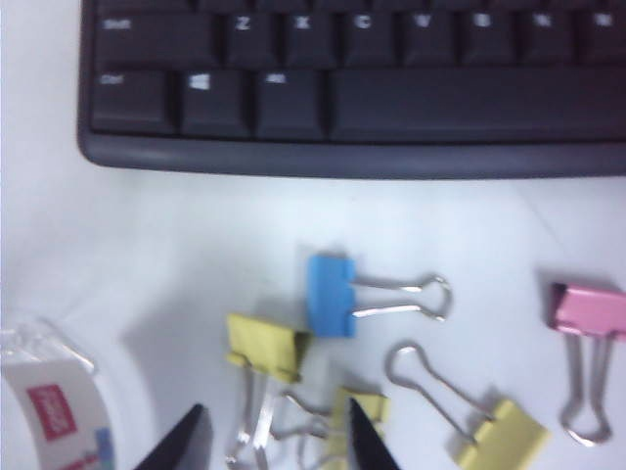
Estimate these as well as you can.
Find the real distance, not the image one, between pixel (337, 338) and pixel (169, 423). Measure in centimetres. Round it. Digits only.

6

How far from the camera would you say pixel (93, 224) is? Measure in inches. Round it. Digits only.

6

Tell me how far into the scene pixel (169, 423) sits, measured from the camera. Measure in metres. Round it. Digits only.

0.14

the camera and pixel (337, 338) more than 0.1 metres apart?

Yes

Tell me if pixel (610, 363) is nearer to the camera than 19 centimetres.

Yes

